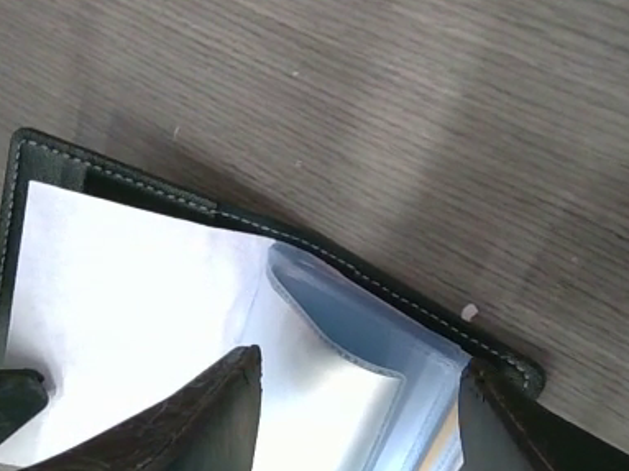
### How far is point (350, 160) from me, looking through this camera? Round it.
About 17 centimeters.

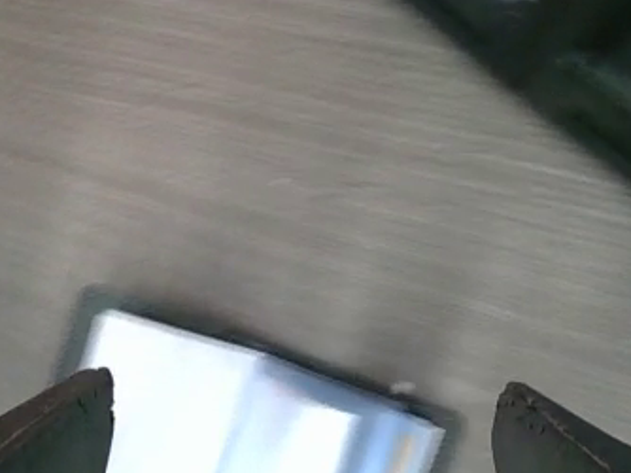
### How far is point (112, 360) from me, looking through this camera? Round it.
About 28 centimeters.

